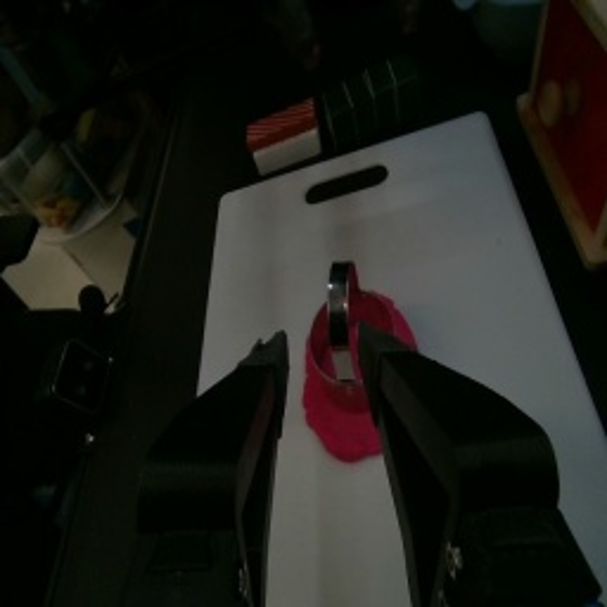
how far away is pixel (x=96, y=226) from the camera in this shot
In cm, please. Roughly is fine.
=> 112 centimetres
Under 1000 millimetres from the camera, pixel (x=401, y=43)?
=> yes
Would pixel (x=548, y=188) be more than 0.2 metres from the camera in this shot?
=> yes
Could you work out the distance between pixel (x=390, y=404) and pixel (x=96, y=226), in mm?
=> 1223 millimetres
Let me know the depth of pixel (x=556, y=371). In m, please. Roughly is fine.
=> 0.24 metres
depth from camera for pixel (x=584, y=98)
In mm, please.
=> 237 millimetres
